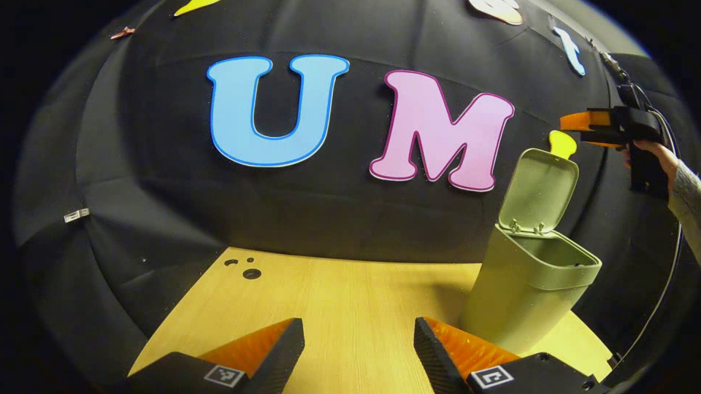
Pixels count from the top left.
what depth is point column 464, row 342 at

About 92 mm from the camera.

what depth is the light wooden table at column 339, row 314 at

About 466 mm from the camera.

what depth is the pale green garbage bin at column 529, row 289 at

About 248 mm from the camera.

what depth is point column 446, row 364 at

About 74 mm from the camera.

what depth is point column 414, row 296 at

About 545 mm from the camera.

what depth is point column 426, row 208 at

About 603 mm from the camera.

